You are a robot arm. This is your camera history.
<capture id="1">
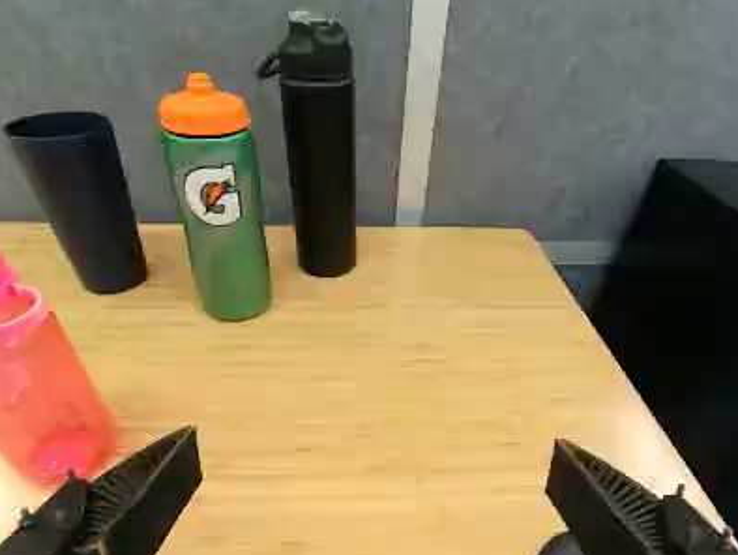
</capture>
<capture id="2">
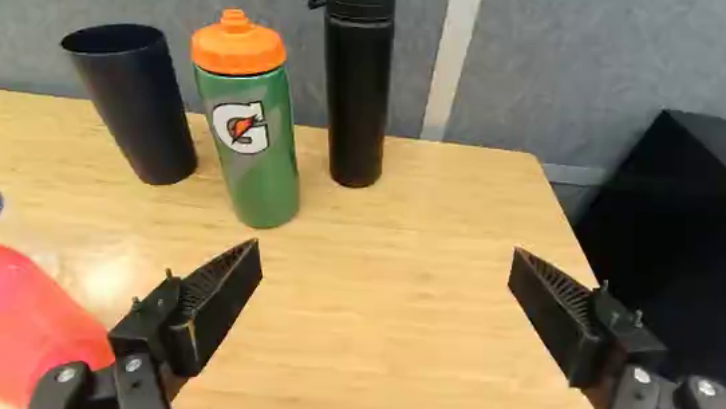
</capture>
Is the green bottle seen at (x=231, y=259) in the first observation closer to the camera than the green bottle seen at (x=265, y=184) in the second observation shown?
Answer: no
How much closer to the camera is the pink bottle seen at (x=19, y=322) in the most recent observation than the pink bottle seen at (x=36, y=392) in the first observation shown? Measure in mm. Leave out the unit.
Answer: 91
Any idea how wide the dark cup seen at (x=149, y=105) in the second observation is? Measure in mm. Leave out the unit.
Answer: 84
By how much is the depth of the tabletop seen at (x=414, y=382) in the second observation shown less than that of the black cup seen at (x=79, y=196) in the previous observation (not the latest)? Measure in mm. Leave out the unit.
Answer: 155
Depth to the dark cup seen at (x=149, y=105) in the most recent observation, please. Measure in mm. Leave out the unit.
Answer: 334
